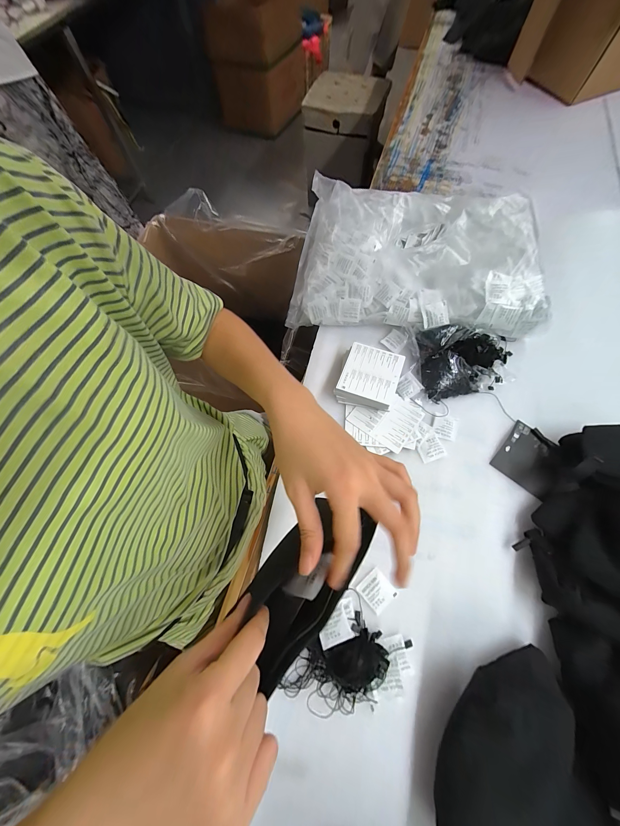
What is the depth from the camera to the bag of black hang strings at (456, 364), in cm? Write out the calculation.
Edge pixels: (417, 354), (511, 354)
Real size parallel to the image plane: about 16.0 cm
Apparent size = 511 - 417 = 94 px
Focal length: about 280 px
Depth = focal length * real size / apparent size = 280 * 16.0 / 94 = 47.7 cm
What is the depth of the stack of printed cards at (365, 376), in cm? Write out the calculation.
Edge pixels: (378, 348), (360, 405)
Real size parallel to the image plane: about 10.2 cm
Apparent size = sqrt((378 - 360)^2 + (405 - 348)^2) = 60 px
Depth = focal length * real size / apparent size = 280 * 10.2 / 60 = 47.6 cm
